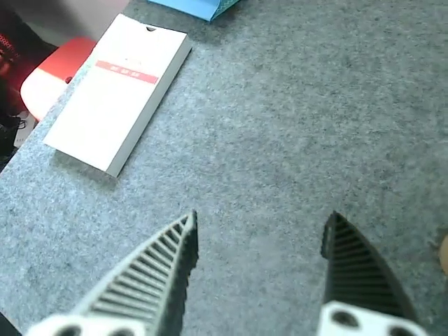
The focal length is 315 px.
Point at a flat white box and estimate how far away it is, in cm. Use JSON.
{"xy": [115, 92], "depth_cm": 36.2}
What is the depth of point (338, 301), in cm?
8.2
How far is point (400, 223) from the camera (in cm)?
26.4
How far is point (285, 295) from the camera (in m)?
0.265
